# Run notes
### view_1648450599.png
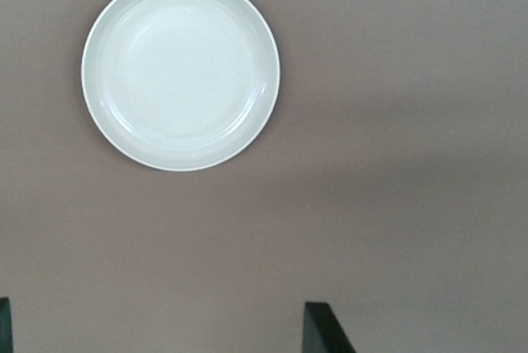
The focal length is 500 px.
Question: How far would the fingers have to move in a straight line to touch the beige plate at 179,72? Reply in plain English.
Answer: Right now, the beige plate at 179,72 is 14.7 inches from the gripper tips.

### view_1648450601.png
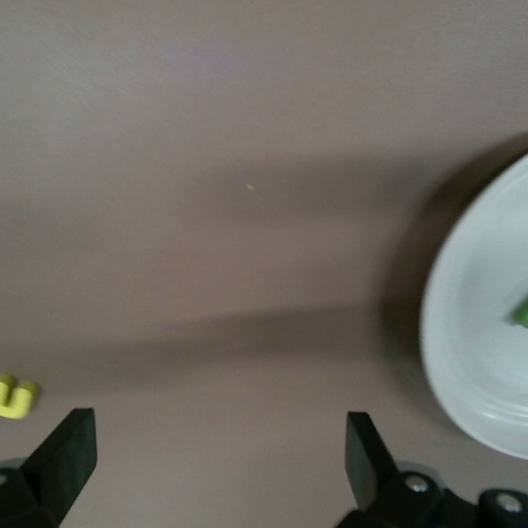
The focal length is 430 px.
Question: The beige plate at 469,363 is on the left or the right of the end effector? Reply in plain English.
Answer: In the photo, the beige plate at 469,363 is found to the right of the gripper.

